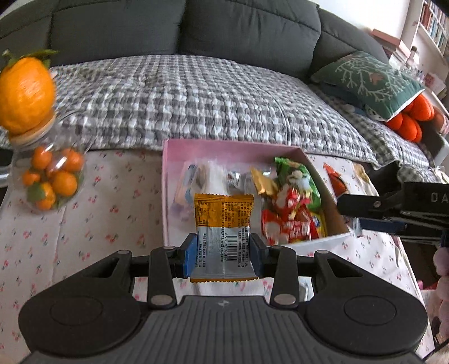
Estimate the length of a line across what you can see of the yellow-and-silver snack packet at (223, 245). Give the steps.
Actual size ≈ 6.5 cm
Opposite edges: (223, 281), (225, 195)
Size in the image = √((225 - 223)² + (281 - 195)²) = 86 px
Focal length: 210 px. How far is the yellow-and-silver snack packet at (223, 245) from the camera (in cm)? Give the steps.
Depth = focal length × actual size / size in the image = 210 × 6.5 / 86 = 15.9 cm
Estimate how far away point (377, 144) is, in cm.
51.2
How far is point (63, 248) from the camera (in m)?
0.210
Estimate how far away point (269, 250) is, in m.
0.106
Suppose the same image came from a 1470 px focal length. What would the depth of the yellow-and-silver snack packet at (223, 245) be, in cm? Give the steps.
Depth = focal length × actual size / size in the image = 1470 × 6.5 / 86 = 111.1 cm
